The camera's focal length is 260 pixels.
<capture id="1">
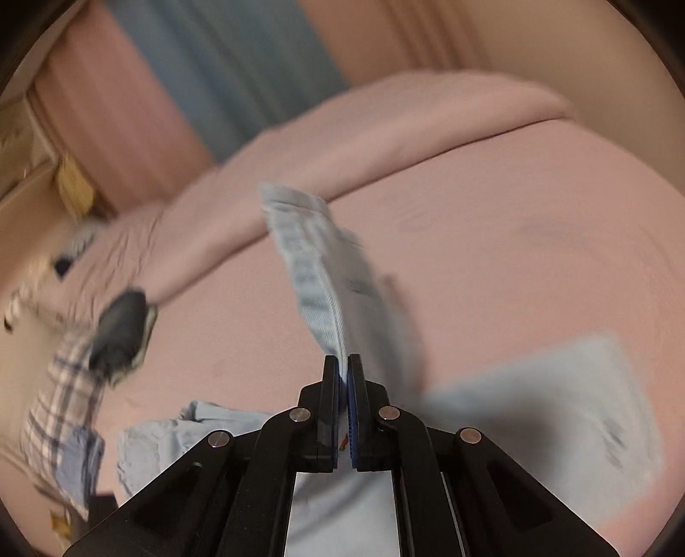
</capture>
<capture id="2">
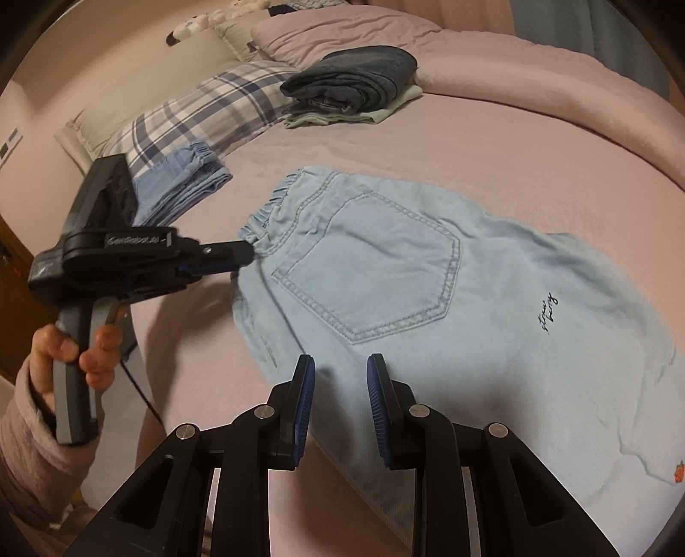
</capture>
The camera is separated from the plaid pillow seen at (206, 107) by 440 mm.
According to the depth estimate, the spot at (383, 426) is 78 mm from the camera.
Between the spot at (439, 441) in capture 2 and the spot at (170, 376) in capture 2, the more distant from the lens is the spot at (170, 376) in capture 2.
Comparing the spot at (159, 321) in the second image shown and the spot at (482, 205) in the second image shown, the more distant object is the spot at (159, 321) in the second image shown.
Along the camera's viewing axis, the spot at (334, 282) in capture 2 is 172 mm out.
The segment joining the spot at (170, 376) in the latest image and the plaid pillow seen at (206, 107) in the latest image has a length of 587 mm.
